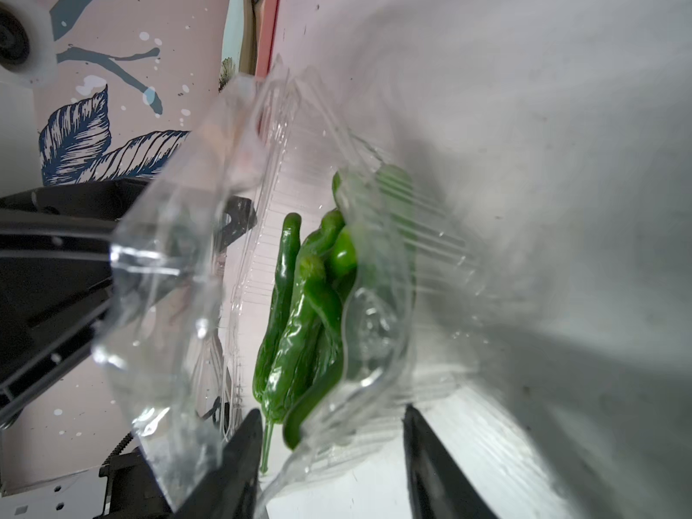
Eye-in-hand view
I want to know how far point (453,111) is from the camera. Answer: 11.5 centimetres
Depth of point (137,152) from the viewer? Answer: 51.1 centimetres
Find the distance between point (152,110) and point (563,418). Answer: 65.9 centimetres
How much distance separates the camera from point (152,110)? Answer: 50.7 centimetres
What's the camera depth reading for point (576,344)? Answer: 8.3 centimetres
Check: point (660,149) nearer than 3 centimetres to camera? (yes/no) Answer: no
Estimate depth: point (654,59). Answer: 7.0 centimetres
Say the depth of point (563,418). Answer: 8.6 centimetres
